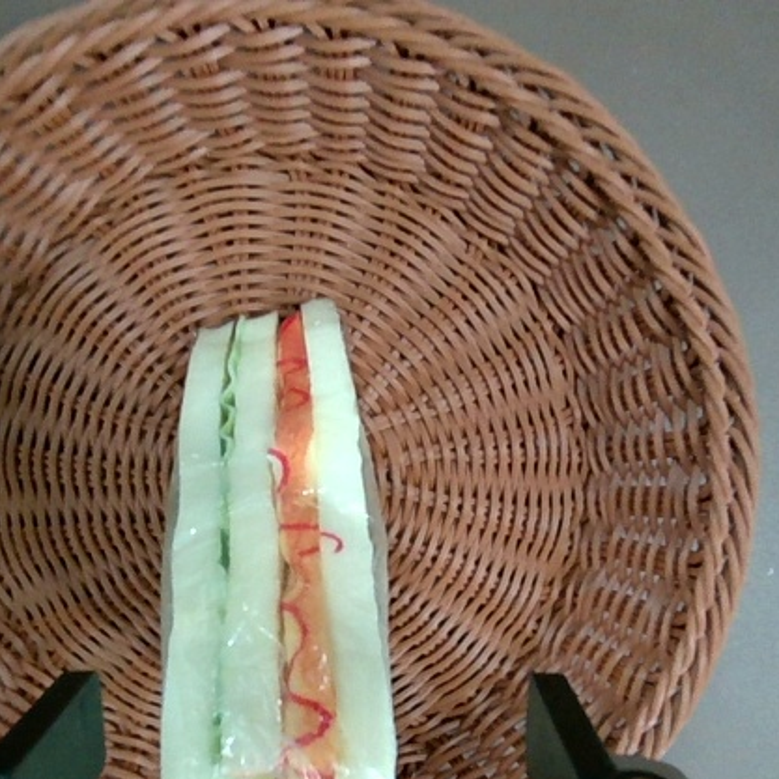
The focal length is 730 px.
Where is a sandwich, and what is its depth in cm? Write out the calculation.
Pixel: (271, 596)
Opposite edges: (165, 597), (385, 597)
Size in the image = 385 − 165 = 220 px
Actual size ≈ 5.3 cm
Distance from the camera = focal length × actual size ÷ size in the image = 730 × 5.3 ÷ 220 = 17.6 cm
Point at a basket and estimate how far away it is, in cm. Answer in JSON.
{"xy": [578, 374], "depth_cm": 25.4}
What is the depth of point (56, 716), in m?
0.13
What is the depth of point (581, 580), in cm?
25.8
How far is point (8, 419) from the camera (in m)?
0.25
